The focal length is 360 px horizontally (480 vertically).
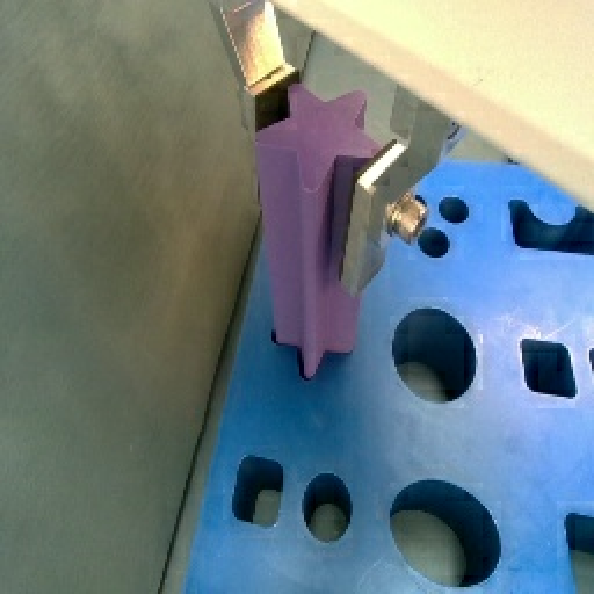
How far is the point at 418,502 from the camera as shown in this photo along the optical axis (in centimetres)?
18.3

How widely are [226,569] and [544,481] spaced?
143 millimetres

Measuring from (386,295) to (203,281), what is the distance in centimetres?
12.4

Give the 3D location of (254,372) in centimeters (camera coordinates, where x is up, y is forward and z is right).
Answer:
(-3.0, 19.7, -1.9)

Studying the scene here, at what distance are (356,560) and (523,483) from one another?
7.9 centimetres

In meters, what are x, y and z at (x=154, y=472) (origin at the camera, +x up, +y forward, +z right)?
(-0.073, 0.204, -0.076)

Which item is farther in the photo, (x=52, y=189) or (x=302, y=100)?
(x=52, y=189)

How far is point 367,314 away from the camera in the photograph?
0.675 ft

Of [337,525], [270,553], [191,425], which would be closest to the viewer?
[270,553]

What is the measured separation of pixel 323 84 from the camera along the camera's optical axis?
396 millimetres

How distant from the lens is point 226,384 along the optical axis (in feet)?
0.805

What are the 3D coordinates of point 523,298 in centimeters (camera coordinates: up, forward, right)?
(0.1, 20.1, 13.0)

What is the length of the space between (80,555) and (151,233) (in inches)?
5.45

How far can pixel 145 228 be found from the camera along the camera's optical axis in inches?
9.05

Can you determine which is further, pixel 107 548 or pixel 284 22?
pixel 284 22

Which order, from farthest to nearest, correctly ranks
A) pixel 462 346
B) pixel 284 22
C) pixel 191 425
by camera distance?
pixel 284 22 → pixel 191 425 → pixel 462 346

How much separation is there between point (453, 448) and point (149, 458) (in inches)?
6.30

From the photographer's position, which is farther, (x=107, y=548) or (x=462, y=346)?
(x=462, y=346)

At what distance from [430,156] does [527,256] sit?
0.156 m

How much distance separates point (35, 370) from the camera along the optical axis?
17.5 centimetres

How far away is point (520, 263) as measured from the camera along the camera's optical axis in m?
0.212

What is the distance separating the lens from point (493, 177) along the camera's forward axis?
0.798 feet

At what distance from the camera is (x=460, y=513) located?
0.566 ft
